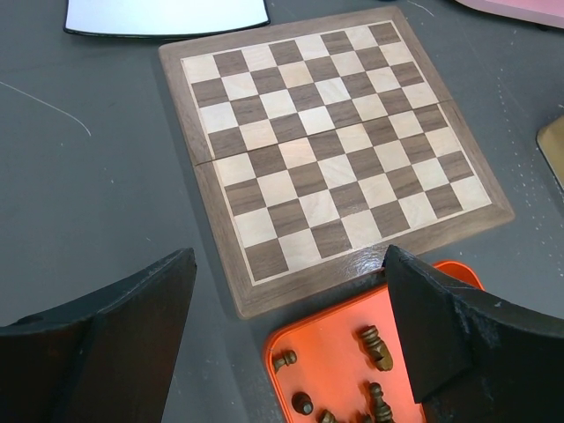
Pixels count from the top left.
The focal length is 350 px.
> If you measured from the camera, would the spot at 115,384 or the spot at 89,169 be closer?
spot at 115,384
> Do you think the spot at 64,168 or the spot at 389,19 is closer to the camera?
spot at 64,168
> The spot at 500,295 to the spot at 16,26, how far? I need it in m. Leave out the unit.
0.575
> How far away does the spot at 500,295 sit from the point where this was shot? I need it in m. Leave out the unit.
0.338
> distance the spot at 89,169 and the spot at 264,13
I need it in m. Leave out the unit.
0.253
> What is the depth value of the spot at 16,26? I need it in m. Leave out the unit.
0.366
> Camera distance of the spot at 264,13? I need it in m. Leave out the unit.
0.385
> distance the spot at 64,168 and the spot at 389,19
I need it in m. Leave out the unit.
0.390
